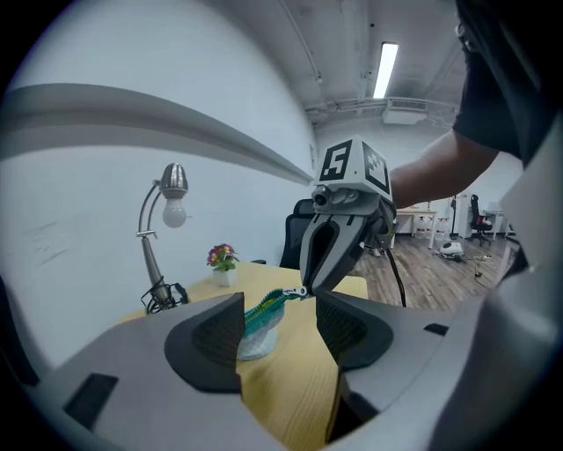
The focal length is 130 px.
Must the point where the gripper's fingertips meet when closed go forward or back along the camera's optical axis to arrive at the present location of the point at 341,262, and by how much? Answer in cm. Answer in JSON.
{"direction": "forward", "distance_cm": 2.0}

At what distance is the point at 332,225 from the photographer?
6.44 inches

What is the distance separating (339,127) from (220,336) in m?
4.285

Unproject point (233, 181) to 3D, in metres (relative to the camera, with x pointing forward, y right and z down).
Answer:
(0.916, -0.350, -0.328)

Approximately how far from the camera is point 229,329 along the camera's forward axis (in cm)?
6.7

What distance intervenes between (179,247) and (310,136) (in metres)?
3.277

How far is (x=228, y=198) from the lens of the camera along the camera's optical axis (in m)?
0.875

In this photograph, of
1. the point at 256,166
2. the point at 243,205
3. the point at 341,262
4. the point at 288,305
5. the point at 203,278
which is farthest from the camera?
the point at 256,166

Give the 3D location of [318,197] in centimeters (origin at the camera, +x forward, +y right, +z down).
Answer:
(17.6, 5.0, -3.9)

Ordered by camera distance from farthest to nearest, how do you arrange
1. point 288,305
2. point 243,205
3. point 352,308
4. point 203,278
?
point 243,205 → point 203,278 → point 288,305 → point 352,308

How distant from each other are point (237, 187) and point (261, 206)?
0.353 meters

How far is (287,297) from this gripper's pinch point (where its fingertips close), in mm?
37

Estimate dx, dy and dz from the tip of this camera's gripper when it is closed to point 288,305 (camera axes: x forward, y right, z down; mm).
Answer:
(224, 11, 163)

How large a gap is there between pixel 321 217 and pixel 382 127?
429.9 centimetres

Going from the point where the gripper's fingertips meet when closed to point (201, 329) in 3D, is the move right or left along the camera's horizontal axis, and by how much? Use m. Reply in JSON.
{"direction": "left", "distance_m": 0.044}

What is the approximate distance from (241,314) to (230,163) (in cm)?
100.7

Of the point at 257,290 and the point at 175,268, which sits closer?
the point at 257,290

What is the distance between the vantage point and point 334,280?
0.134 metres

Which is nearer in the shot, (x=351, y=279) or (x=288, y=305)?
(x=288, y=305)

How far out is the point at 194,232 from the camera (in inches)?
25.52

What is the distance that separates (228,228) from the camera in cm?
87.7

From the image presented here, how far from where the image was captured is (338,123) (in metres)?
2.921

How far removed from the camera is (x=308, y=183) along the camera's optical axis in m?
2.888

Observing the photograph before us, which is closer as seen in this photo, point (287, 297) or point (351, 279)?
point (287, 297)

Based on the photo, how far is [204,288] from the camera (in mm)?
434

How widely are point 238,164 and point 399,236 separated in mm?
3767

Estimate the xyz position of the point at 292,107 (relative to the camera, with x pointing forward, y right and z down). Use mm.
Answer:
(1712, 179, -1908)
